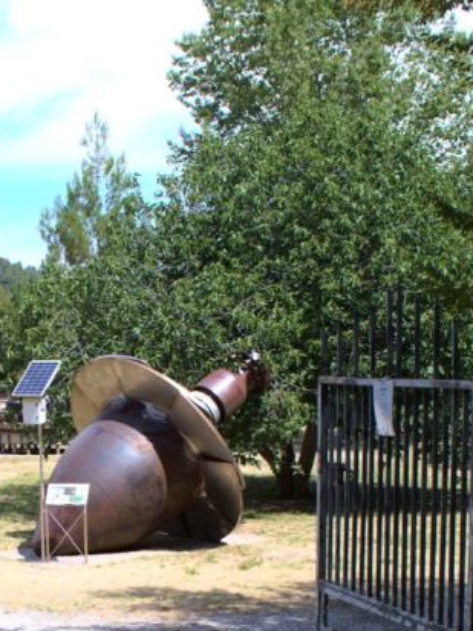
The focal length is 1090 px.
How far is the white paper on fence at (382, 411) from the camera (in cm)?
611.3
